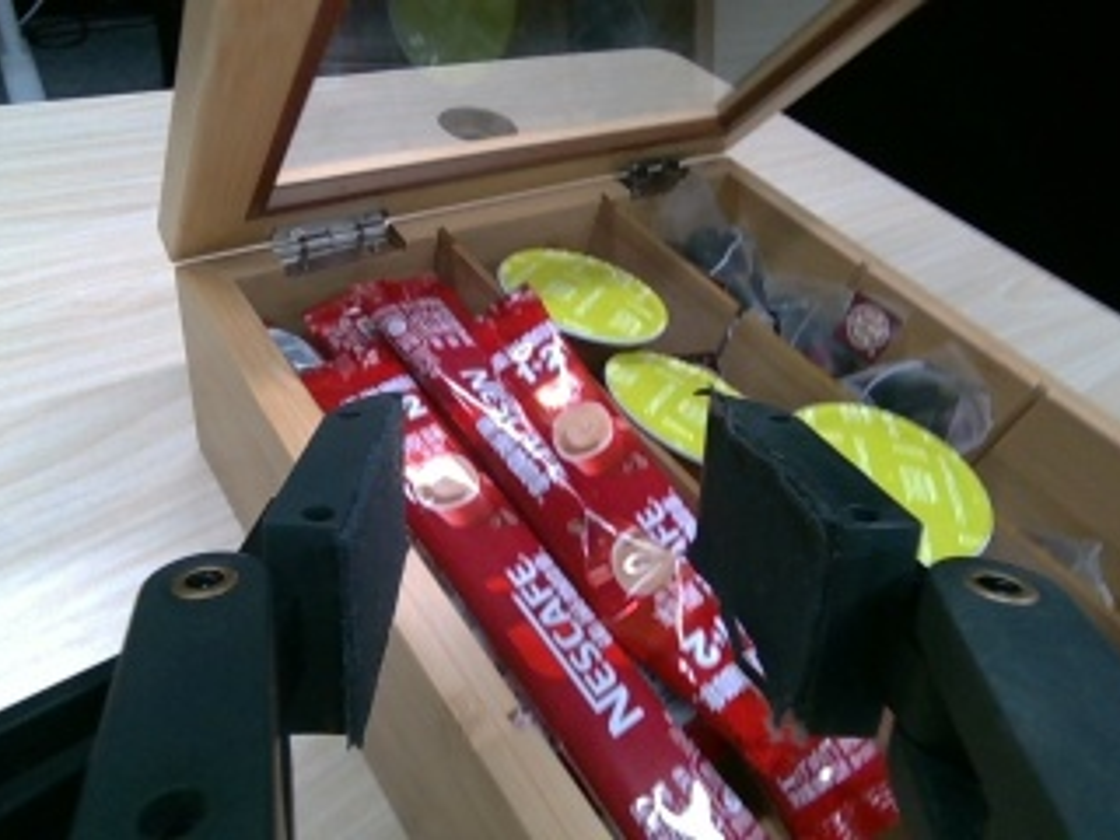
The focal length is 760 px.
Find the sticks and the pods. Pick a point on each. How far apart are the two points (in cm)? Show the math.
Sticks: at (575, 645), depth ~ 15.2 cm
Pods: at (586, 295), depth ~ 22.6 cm
Difference in the image plane ~ 8.3 cm
Depth difference = 22.6 - 15.2 = 7.4 cm
Total distance = sqrt(difference in the image plane**2 + depth difference**2) = sqrt(8.3**2 + 7.4**2) = 11.1 cm
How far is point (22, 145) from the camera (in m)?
0.368
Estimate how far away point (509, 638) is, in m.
0.150
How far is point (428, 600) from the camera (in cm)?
14.9
